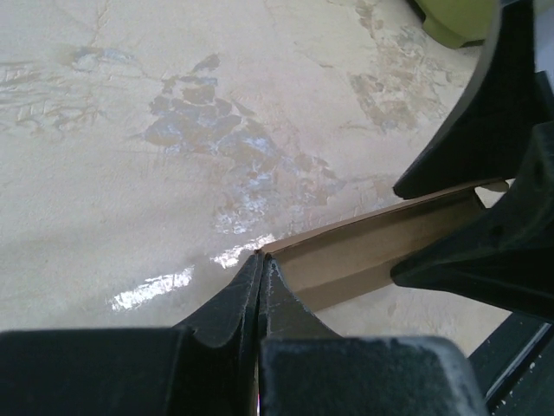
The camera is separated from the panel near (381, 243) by 17 cm.
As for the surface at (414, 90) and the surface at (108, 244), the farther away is the surface at (414, 90).
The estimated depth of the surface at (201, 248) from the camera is 23 cm.
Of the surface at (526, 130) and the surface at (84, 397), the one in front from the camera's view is the surface at (84, 397).
